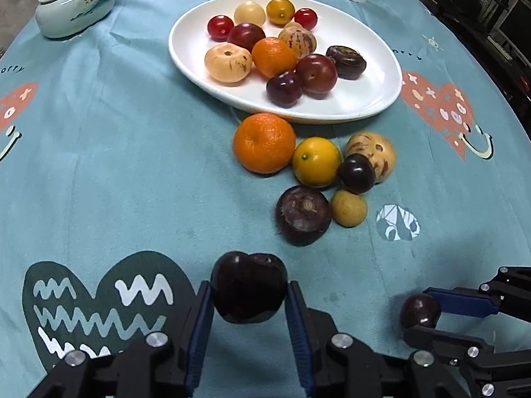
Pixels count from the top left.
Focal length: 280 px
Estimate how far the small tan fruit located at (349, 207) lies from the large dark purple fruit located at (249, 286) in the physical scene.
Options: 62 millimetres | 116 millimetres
116 millimetres
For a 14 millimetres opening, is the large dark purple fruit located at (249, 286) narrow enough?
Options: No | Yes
No
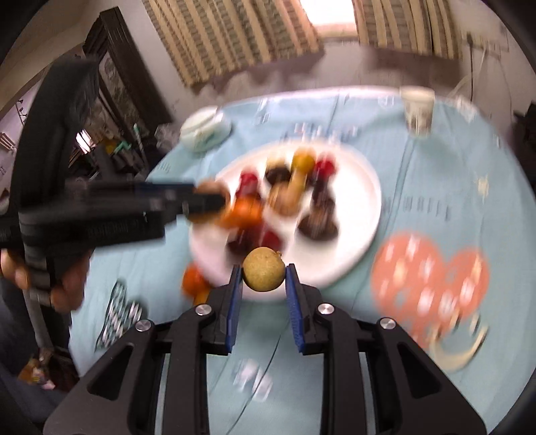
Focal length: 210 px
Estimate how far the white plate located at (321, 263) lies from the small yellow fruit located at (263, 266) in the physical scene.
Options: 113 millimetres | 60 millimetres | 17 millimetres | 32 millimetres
113 millimetres
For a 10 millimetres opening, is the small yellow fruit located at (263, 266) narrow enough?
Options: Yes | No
No
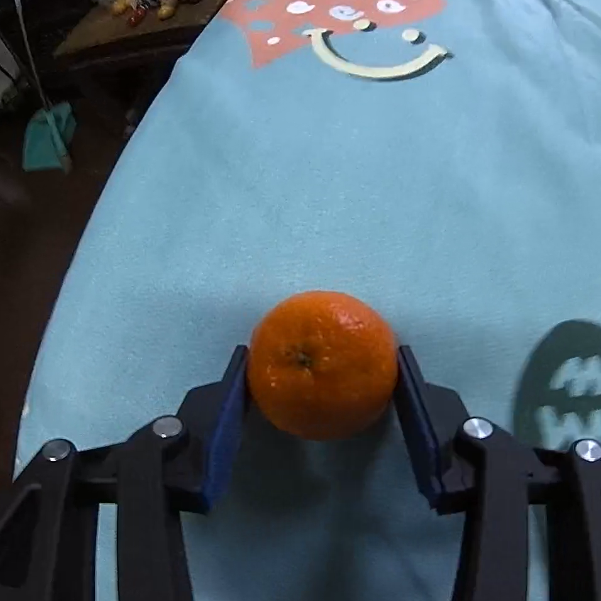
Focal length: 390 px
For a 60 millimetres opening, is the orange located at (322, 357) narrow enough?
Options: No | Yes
Yes
